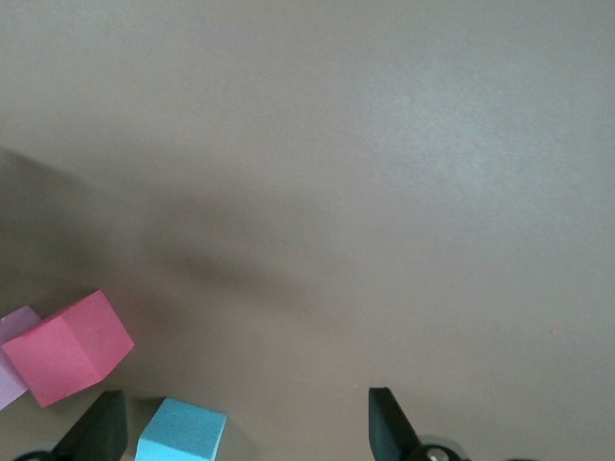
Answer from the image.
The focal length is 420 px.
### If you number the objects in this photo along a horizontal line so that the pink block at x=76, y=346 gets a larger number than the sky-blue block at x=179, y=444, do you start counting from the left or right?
Right

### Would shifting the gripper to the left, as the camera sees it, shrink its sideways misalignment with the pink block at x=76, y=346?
Yes

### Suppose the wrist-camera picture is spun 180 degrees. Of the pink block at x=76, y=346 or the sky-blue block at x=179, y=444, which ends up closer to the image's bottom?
The pink block

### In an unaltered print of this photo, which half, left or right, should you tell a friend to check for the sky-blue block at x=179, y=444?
Left

